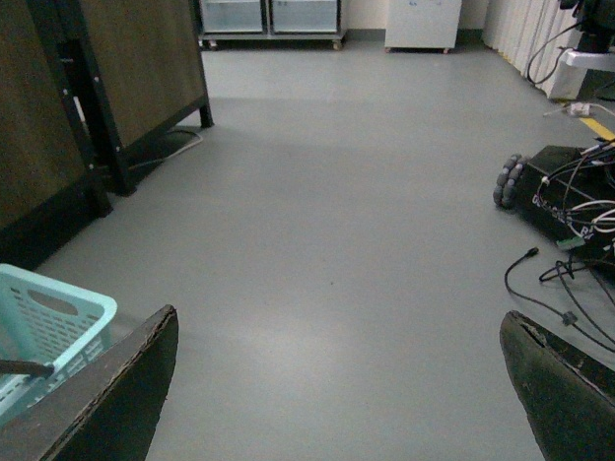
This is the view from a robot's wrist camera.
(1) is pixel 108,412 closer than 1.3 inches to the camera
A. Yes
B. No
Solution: B
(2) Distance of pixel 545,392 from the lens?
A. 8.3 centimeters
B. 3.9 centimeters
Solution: A
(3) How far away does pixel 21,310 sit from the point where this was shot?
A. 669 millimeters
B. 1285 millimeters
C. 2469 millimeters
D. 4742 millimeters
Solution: A
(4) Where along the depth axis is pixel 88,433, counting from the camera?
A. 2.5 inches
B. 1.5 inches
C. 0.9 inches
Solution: A
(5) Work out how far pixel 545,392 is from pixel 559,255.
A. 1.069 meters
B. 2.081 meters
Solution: A
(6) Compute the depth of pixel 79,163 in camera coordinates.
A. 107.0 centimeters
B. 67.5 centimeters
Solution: A
